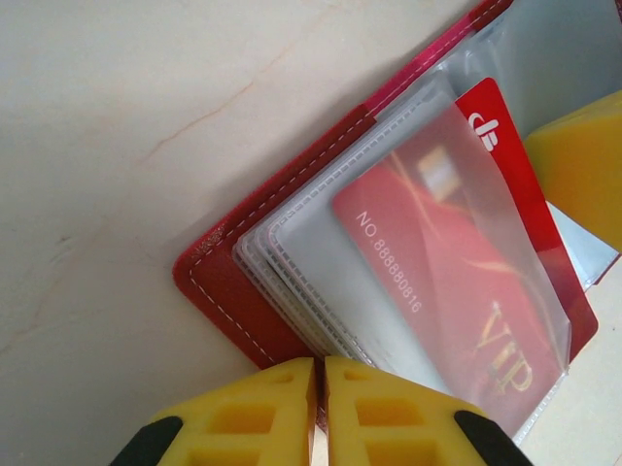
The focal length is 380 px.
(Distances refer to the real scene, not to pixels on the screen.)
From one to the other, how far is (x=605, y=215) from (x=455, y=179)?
0.036 m

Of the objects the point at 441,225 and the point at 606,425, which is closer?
the point at 441,225

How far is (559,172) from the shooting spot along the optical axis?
0.098 metres

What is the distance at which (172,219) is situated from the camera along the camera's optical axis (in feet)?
0.257

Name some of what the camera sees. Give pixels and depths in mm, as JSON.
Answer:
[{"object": "white logo", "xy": [494, 124], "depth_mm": 92}, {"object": "red VIP credit card", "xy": [438, 272], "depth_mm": 89}]

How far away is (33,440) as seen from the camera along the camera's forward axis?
7.2cm

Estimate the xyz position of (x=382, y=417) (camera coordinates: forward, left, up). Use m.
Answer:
(0.072, -0.013, -0.035)

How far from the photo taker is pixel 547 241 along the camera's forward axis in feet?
0.334

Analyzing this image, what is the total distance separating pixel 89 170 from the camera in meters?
0.071

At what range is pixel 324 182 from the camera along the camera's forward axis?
0.259 ft

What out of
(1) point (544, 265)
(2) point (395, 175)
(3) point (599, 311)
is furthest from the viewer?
(3) point (599, 311)

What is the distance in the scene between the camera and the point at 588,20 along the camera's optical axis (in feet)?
0.387

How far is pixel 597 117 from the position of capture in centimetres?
8.6

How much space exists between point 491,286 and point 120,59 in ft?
0.317

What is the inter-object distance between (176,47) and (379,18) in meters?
0.050

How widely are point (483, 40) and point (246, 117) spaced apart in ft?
0.233

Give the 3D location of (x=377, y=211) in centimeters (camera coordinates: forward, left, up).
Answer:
(8.1, -1.4, 0.5)

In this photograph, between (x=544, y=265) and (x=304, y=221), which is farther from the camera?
(x=544, y=265)
